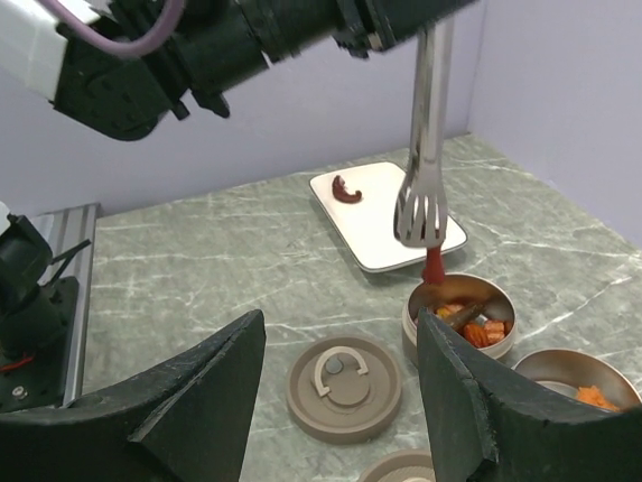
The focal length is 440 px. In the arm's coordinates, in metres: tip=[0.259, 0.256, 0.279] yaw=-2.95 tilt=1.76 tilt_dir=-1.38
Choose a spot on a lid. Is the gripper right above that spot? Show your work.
Lid: at (346, 380)
Spot straight below the gripper: below the image
Gap right in the image ≈ -0.013 m
Gap up in the image ≈ 0.158 m
Image right, in the arm's axes = (cos(yaw), sin(yaw)) = (cos(-2.95), sin(-2.95)) = (-0.982, -0.190)
Image up, in the arm's axes = (-sin(yaw), cos(yaw)) = (0.190, -0.982)
Move = gap right * image right + gap up * image up = -0.013 * (-0.982, -0.190) + 0.158 * (0.190, -0.982) = (0.043, -0.153) m
Target = tip + move = (0.259, 0.256) + (0.043, -0.153) = (0.302, 0.103) m
Distance to move = sqrt(0.043^2 + (-0.153)^2) = 0.159 m
Lined up (within 0.02 m)? 0.159 >= 0.02, so no
